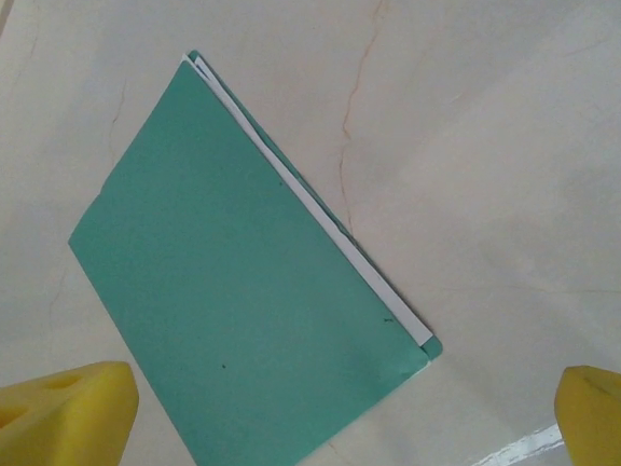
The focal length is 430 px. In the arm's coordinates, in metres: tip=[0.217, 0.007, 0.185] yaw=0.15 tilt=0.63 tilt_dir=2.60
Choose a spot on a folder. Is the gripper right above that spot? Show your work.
Folder: pixel (234, 297)
Going straight down, the gripper lands at: (490, 269)
Gap right in the image ~ -0.198 m
Gap up in the image ~ -0.040 m
Image right, in the arm's axes = (cos(yaw), sin(yaw)) = (cos(0.15), sin(0.15)) = (0.989, 0.149)
Image up, in the arm's axes = (-sin(yaw), cos(yaw)) = (-0.149, 0.989)
Move = gap right * image right + gap up * image up = -0.198 * (0.989, 0.149) + (-0.040) * (-0.149, 0.989) = (-0.190, -0.069) m
New position = tip + move = (0.217, 0.007) + (-0.190, -0.069) = (0.027, -0.062) m
Length of the move = sqrt((-0.190)**2 + (-0.069)**2) = 0.202 m
Lined up (within 0.02 m)? 0.202 >= 0.02, so no
